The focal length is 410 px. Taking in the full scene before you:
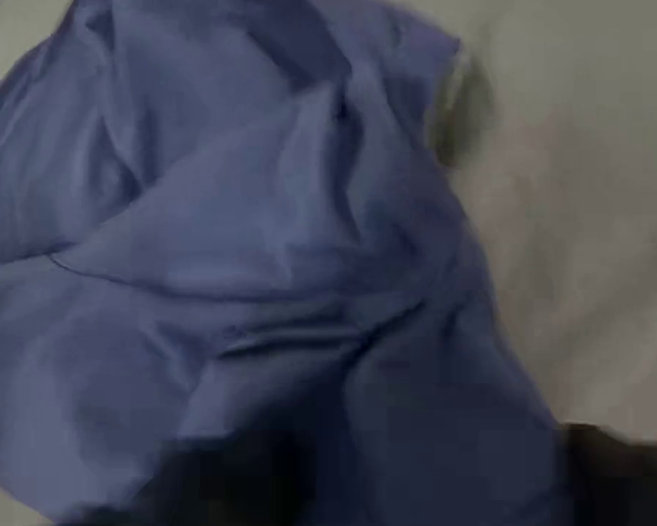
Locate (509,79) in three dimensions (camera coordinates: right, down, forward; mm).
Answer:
(66, -70, 135)

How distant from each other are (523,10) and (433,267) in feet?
0.399

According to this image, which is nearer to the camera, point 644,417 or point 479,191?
point 644,417

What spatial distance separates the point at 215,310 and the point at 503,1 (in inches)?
6.72

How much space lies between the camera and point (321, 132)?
4.64 inches

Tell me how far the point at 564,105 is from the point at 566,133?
0.012m

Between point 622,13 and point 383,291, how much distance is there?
154mm

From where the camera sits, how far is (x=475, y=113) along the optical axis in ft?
0.450

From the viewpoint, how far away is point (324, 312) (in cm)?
12.1

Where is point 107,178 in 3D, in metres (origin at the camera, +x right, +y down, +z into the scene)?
(-0.118, -0.041, 0.199)

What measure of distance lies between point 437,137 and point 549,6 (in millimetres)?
82

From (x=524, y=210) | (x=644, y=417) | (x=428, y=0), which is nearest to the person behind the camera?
(x=644, y=417)

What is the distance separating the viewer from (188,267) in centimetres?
14.0

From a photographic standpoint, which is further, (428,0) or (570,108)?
(428,0)

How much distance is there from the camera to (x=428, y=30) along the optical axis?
143mm

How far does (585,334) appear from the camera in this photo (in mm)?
105

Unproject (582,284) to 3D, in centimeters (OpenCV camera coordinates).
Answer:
(7.6, 0.7, 10.9)

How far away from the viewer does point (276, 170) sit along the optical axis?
124 mm

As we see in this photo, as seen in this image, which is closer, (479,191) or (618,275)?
(618,275)

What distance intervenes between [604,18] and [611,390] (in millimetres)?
148

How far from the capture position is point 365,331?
11.5 cm

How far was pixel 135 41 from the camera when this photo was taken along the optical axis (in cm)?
18.3

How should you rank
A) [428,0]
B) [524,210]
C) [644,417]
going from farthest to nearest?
[428,0]
[524,210]
[644,417]
